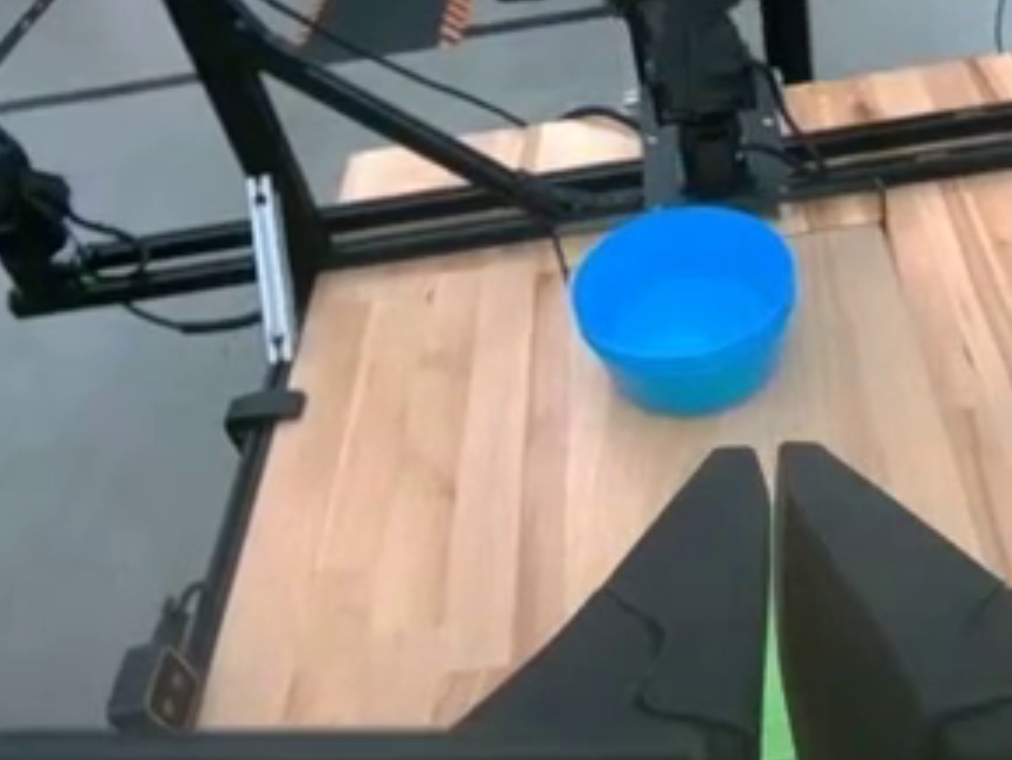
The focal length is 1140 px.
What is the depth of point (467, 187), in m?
1.02
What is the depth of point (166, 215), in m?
2.58
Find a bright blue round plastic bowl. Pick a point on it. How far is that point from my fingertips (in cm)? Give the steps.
Where the fingertips would meet: pixel (772, 493), depth ≈ 10.9 cm
Bright blue round plastic bowl: pixel (684, 288), depth ≈ 64.4 cm
Ahead = object depth - fingertip depth = 64.4 - 10.9 = 53.5 cm
Right of the fingertips ≈ 0.2 cm
Down from the fingertips ≈ -2.4 cm
Distance = sqrt(ahead^2 + right^2 + down^2) = sqrt(53.5^2 + 0.2^2 + (-2.4)^2) = 53.6 cm
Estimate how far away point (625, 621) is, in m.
0.07
